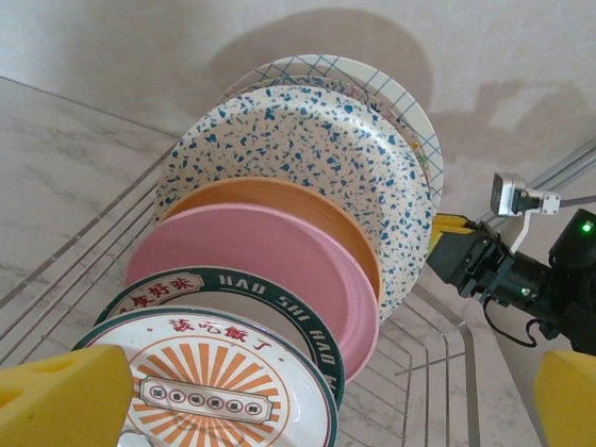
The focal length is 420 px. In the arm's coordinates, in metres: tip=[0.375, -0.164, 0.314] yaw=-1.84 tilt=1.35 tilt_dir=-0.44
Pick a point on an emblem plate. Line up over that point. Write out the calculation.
Emblem plate: pixel (197, 408)
Where the gripper would land: below the picture
Error right in the picture ≈ 0.043 m
Error up in the picture ≈ 0.069 m
Picture right, in the arm's axes = (cos(yaw), sin(yaw)) = (cos(-1.84), sin(-1.84)) = (-0.266, -0.964)
Picture up, in the arm's axes = (-sin(yaw), cos(yaw)) = (0.964, -0.266)
Move = error right · picture right + error up · picture up = 0.043 · (-0.266, -0.964) + 0.069 · (0.964, -0.266) = (0.055, -0.060) m
Target = tip + move = (0.375, -0.164) + (0.055, -0.060) = (0.430, -0.224) m
Length of the move = √(0.055² + (-0.060)²) = 0.081 m
Lined up already (within 0.02 m)? 0.081 ≥ 0.02, so no
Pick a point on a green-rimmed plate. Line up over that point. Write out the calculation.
Green-rimmed plate: pixel (294, 308)
Where the gripper would land: below the picture
Error right in the picture ≈ 0.064 m
Error up in the picture ≈ 0.115 m
Picture right, in the arm's axes = (cos(yaw), sin(yaw)) = (cos(-1.84), sin(-1.84)) = (-0.266, -0.964)
Picture up, in the arm's axes = (-sin(yaw), cos(yaw)) = (0.964, -0.266)
Move = error right · picture right + error up · picture up = 0.064 · (-0.266, -0.964) + 0.115 · (0.964, -0.266) = (0.094, -0.092) m
Target = tip + move = (0.375, -0.164) + (0.094, -0.092) = (0.469, -0.256) m
Length of the move = √(0.094² + (-0.092)²) = 0.132 m
Lined up already (within 0.02 m)? 0.132 ≥ 0.02, so no
